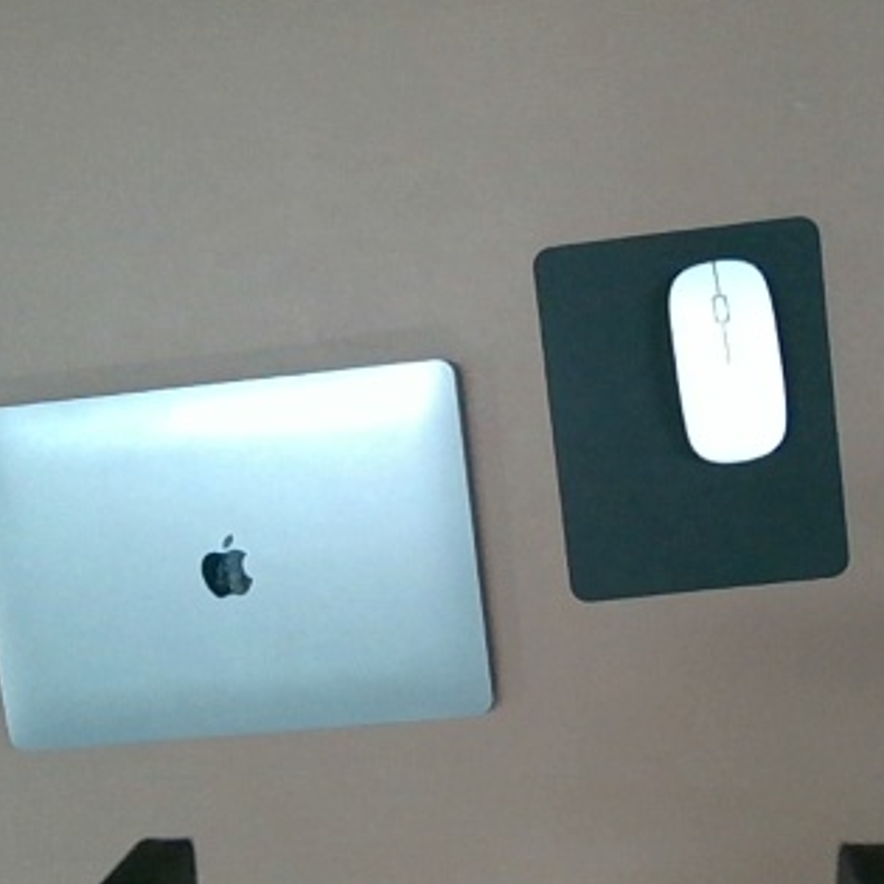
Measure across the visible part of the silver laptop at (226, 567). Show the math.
True size ≈ 21.0 cm
Edges: (206, 385), (244, 731)
Size in the image = √((244 - 206)² + (731 - 385)²) = 348 px
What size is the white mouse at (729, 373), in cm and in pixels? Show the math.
True size ≈ 11.3 cm
Edges: (714, 261), (742, 461)
Size in the image = √((742 - 714)² + (461 - 261)²) = 202 px
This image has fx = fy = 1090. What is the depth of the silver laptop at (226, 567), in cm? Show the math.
Depth = focal length × true size / size in the image = 1090 × 21.0 / 348 = 65.8 cm
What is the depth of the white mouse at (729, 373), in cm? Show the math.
Depth = focal length × true size / size in the image = 1090 × 11.3 / 202 = 61.0 cm
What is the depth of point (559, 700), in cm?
65.8
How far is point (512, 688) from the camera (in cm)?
65.9
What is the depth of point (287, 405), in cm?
63.6
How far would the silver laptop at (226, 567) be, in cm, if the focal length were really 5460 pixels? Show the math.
Depth = focal length × true size / size in the image = 5460 × 21.0 / 348 = 329.5 cm
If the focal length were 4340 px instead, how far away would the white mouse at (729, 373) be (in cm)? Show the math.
Depth = focal length × true size / size in the image = 4340 × 11.3 / 202 = 242.8 cm
